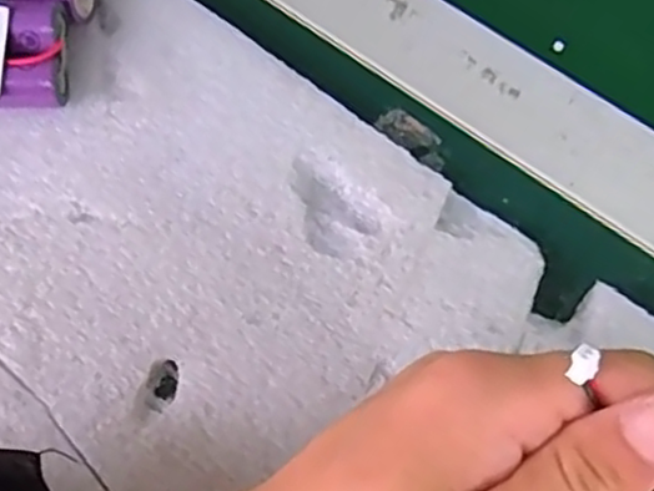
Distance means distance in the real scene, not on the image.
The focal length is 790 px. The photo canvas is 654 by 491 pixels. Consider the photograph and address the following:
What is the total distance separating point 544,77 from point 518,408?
0.569 ft

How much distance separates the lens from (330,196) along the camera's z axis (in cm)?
28.2

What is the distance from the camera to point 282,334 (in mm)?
262

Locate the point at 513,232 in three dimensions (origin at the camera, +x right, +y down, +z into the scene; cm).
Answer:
(6.2, -0.4, 27.7)

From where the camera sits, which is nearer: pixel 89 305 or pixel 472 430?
pixel 472 430

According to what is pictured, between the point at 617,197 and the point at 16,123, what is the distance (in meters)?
0.22

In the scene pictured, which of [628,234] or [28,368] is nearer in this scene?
[28,368]

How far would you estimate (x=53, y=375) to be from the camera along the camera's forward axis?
252 millimetres

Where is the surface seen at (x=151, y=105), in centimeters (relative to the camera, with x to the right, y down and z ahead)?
(-6.4, -5.1, 28.8)

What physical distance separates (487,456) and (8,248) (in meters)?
0.18

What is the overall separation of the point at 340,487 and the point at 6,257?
155 mm

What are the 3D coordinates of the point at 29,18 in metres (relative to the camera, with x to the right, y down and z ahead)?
(-0.104, -0.080, 0.275)

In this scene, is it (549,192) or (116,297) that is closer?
(116,297)

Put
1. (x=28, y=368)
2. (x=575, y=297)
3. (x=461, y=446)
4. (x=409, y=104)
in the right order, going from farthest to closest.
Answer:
(x=409, y=104), (x=575, y=297), (x=28, y=368), (x=461, y=446)

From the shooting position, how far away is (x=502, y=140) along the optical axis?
301 mm

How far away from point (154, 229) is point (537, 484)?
0.516 ft

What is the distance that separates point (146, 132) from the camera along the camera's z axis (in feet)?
0.94

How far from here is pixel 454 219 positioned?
28.1 cm

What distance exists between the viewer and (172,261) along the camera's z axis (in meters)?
0.27

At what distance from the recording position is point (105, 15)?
30.4 centimetres

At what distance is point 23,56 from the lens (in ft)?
0.90

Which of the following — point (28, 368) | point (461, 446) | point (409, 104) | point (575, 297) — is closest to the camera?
point (461, 446)

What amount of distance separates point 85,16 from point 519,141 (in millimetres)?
166
